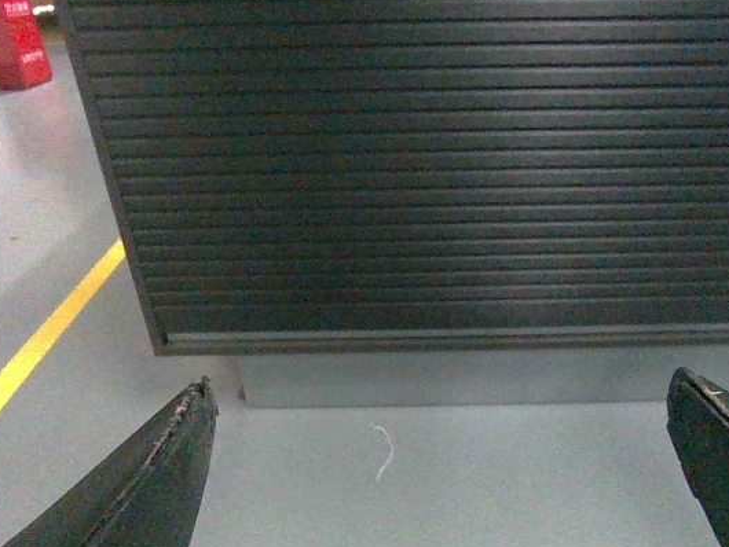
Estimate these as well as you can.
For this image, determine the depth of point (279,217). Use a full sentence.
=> Point (279,217) appears at a camera distance of 0.66 m.
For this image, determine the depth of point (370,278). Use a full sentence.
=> Point (370,278) appears at a camera distance of 0.70 m.
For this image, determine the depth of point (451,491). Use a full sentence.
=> Point (451,491) appears at a camera distance of 0.76 m.
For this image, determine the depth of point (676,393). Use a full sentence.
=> Point (676,393) appears at a camera distance of 0.10 m.
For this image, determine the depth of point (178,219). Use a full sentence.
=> Point (178,219) appears at a camera distance of 0.67 m.
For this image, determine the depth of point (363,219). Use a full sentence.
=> Point (363,219) appears at a camera distance of 0.66 m.
